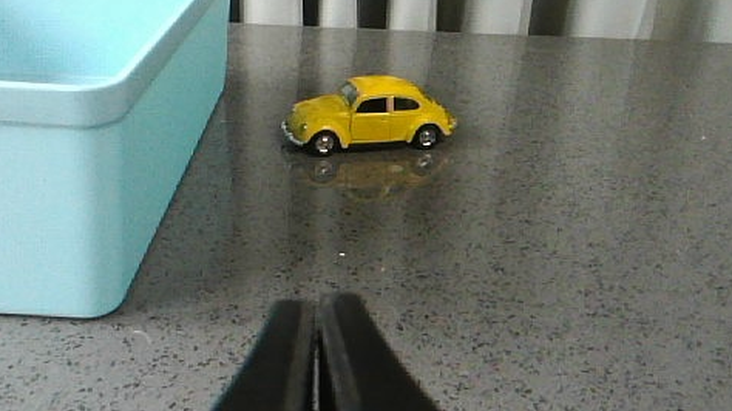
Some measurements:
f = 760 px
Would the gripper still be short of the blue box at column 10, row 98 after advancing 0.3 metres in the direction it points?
Nope
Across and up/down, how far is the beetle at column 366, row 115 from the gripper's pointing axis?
Right by 0.026 metres; down by 0.067 metres
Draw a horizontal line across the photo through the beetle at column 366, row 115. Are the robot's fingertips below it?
Yep
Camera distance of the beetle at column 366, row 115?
0.467 metres
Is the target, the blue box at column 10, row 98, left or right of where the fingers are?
Left
